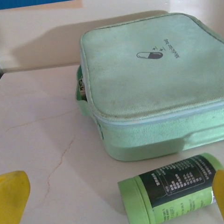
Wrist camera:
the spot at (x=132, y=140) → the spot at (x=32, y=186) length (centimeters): 14.7
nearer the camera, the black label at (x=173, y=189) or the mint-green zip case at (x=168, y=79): black label
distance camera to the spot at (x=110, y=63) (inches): 10.3
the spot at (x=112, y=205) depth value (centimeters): 21.1
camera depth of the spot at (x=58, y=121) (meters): 0.317
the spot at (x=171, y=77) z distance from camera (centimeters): 22.2
